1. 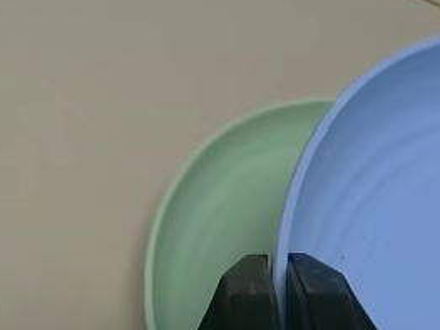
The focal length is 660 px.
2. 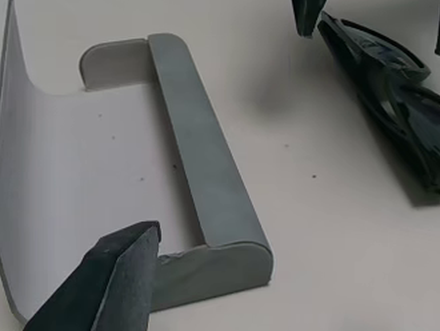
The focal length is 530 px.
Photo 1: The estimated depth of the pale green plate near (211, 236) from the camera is 9.1 inches.
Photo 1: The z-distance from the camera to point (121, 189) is 9.6 inches.
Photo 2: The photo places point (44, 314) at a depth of 3.4 inches.
